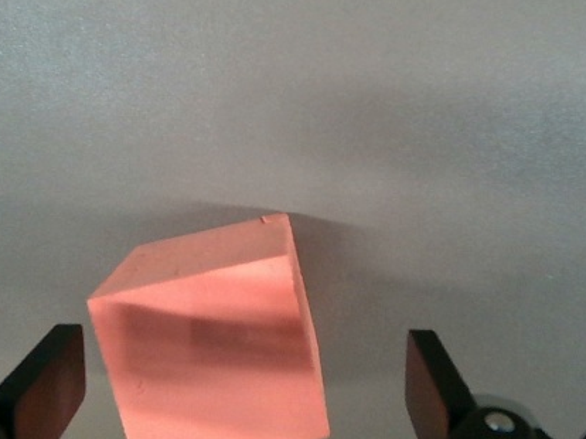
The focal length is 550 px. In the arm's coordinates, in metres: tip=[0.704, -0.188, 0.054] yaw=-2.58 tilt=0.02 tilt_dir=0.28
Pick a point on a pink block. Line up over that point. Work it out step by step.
Pink block: at (201, 317)
Where the gripper would land: (246, 357)
Offset right in the image ≈ -0.012 m
Offset up in the image ≈ 0.012 m
Image right, in the arm's axes = (cos(yaw), sin(yaw)) = (cos(-2.58), sin(-2.58)) = (-0.846, -0.533)
Image up, in the arm's axes = (-sin(yaw), cos(yaw)) = (0.533, -0.846)
Move = offset right × image right + offset up × image up = -0.012 × (-0.846, -0.533) + 0.012 × (0.533, -0.846) = (0.017, -0.004) m
New position = tip + move = (0.704, -0.188) + (0.017, -0.004) = (0.721, -0.192) m
Length of the move = √(0.017² + (-0.004)²) = 0.017 m
Lined up to begin with (within 0.02 m)? 0.017 < 0.02, so yes
